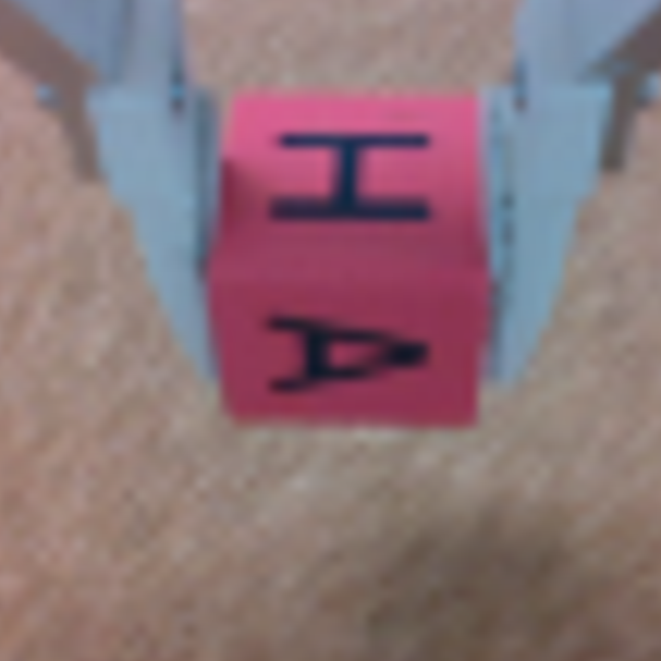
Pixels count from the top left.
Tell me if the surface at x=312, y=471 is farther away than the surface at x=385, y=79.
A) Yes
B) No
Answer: B) No
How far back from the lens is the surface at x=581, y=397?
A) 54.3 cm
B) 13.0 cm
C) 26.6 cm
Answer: C) 26.6 cm
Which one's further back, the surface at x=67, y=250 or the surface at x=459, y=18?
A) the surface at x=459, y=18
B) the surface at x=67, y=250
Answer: A) the surface at x=459, y=18
